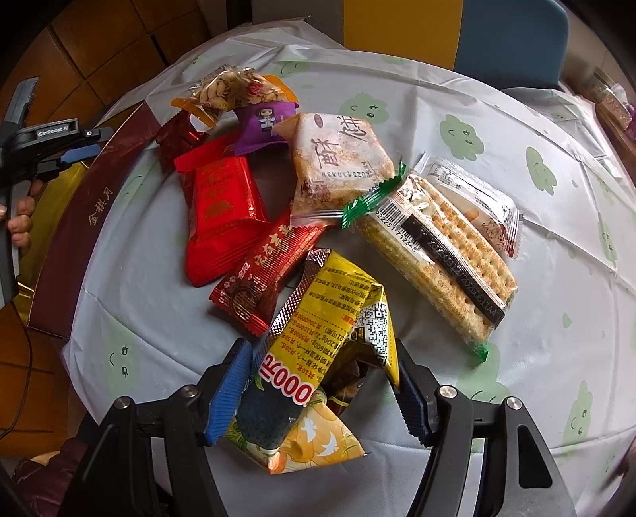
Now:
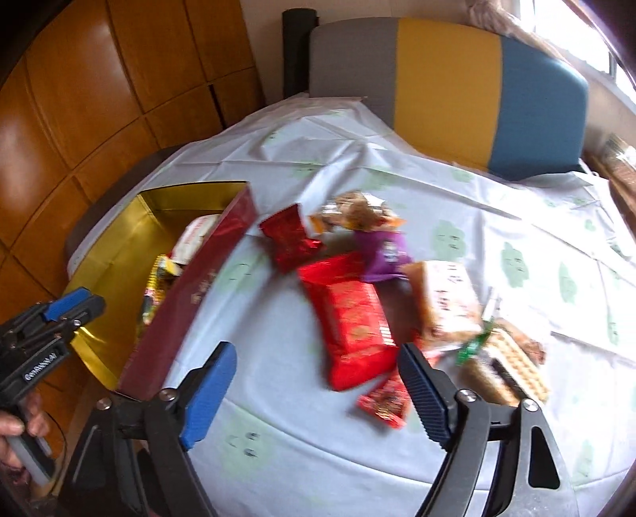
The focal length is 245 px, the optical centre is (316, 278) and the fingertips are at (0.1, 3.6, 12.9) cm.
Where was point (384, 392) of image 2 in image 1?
[236, 280]
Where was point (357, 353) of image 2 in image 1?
[211, 233]
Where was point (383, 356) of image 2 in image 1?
[246, 235]
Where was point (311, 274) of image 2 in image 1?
[184, 163]
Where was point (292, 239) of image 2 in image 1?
[177, 136]
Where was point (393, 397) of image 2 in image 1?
[249, 287]
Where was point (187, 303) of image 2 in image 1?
[86, 225]
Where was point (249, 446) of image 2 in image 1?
[123, 363]
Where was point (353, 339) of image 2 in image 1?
[208, 216]
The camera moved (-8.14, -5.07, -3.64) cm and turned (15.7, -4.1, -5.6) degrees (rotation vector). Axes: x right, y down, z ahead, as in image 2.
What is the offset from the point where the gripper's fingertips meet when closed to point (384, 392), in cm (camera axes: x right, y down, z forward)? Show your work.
In image 1: (236, 280)
Lens distortion: large, but it mostly cancels out here
Without the rotation = (236, 280) rotated by (-15.7, 4.1, 5.6) degrees = (249, 341)
Parallax in x = 249 - 384 = -135 px
Pixels from centre = 249 - 316 = -67 px
Depth = (focal length * move right - pixels from centre * move ahead) / parallax = (245 * (-8.14) - (-67) * (-3.64)) / (-135) = (-1994.3 - 243.88) / (-135) = -2238.18 / (-135) = 16.6 cm
Right of the camera: about 5.1 cm
Down from the camera: about 8.7 cm
Offset = (right, down, depth) - fingertips = (5.1, 8.7, 16.6) - (0.1, 3.6, 12.9) = (5.0, 5.1, 3.7) cm
Between the fingers? no
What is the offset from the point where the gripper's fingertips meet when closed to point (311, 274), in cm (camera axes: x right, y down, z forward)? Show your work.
In image 1: (184, 163)
Lens distortion: too large to triangulate
Estimated depth: about 22.4 cm
Right of the camera = (x - centre x) * depth / focal length = (311 - 316) * 22.4 / 245 = -0.5 cm
Down from the camera = (y - centre y) * depth / focal length = (274 - 278) * 22.4 / 245 = -0.4 cm
Offset = (right, down, depth) - fingertips = (-0.5, -0.4, 22.4) - (0.1, 3.6, 12.9) = (-0.6, -4.0, 9.5) cm
Between the fingers? no
